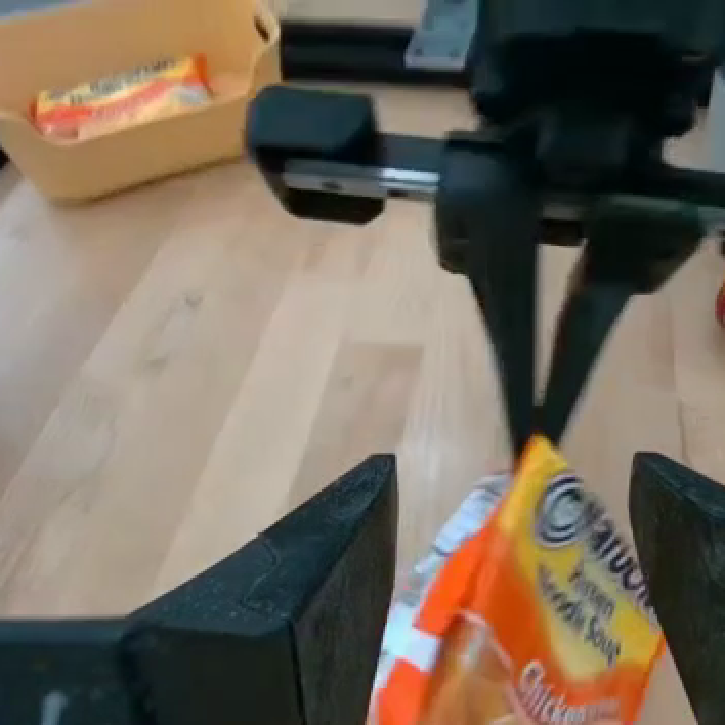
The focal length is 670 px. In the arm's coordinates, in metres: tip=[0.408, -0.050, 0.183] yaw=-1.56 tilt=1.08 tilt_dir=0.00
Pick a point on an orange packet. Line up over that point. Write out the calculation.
Orange packet: at (527, 648)
Going straight down, the gripper lands at: (497, 652)
Error right in the image ≈ 0.008 m
Error up in the image ≈ 0.005 m
Image right, in the arm's axes = (cos(yaw), sin(yaw)) = (cos(-1.56), sin(-1.56)) = (0.011, -1.000)
Image up, in the arm's axes = (-sin(yaw), cos(yaw)) = (1.000, 0.011)
Move = error right * image right + error up * image up = 0.008 * (0.011, -1.000) + 0.005 * (1.000, 0.011) = (0.005, -0.008) m
New position = tip + move = (0.408, -0.050) + (0.005, -0.008) = (0.413, -0.058) m
Distance to move = sqrt(0.005^2 + (-0.008)^2) = 0.009 m
Lined up before the move (within 0.02 m)? 0.009 < 0.02, so yes
